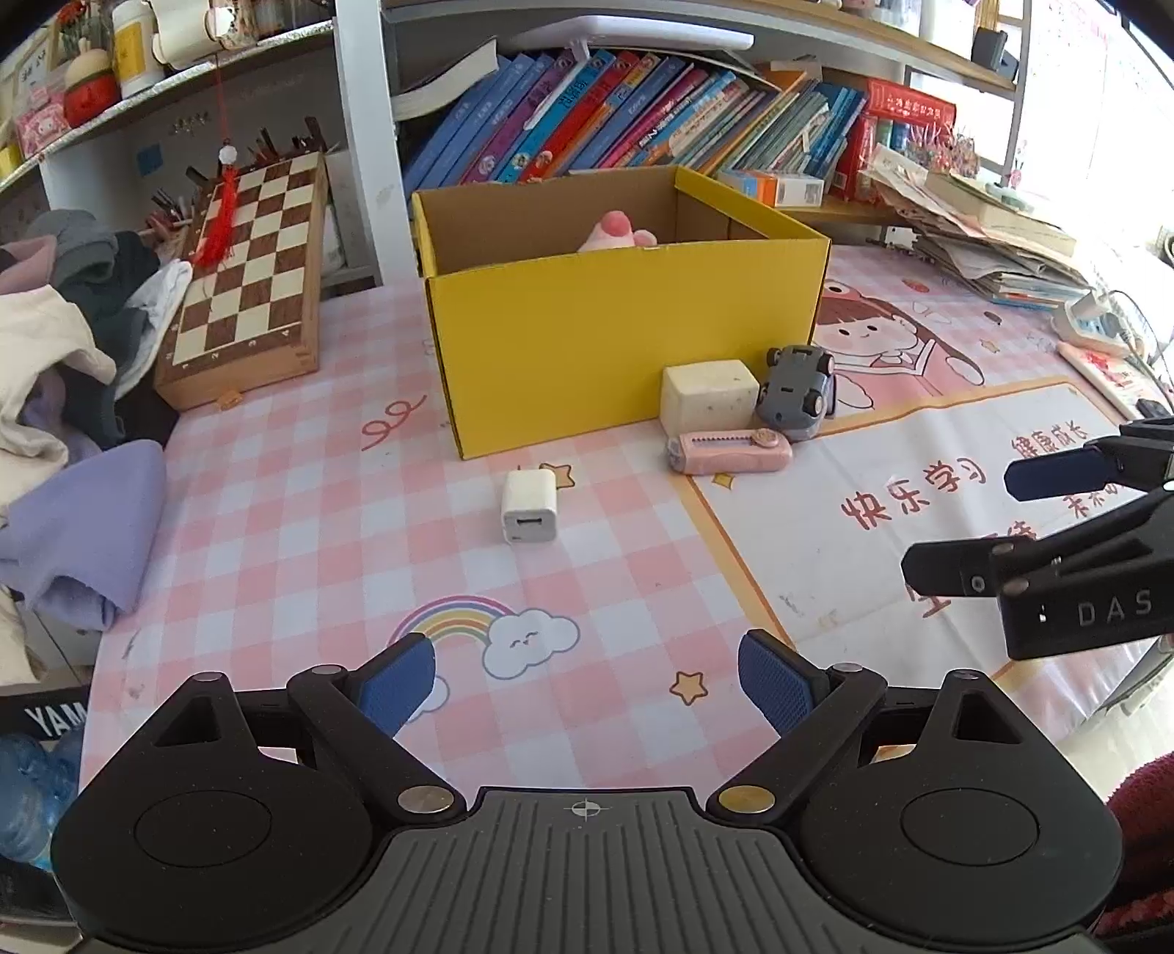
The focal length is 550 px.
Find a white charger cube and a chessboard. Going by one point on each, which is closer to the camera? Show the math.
White charger cube: pixel (529, 507), depth ≈ 26.2 cm
Chessboard: pixel (246, 272), depth ≈ 37.9 cm
Depths: 26.2 < 37.9
Closer: white charger cube
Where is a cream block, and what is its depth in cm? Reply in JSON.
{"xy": [709, 397], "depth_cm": 30.6}
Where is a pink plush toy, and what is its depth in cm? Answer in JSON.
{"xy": [617, 230], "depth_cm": 38.3}
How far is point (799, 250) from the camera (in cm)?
28.3
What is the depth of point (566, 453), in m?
0.327
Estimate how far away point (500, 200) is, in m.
0.401
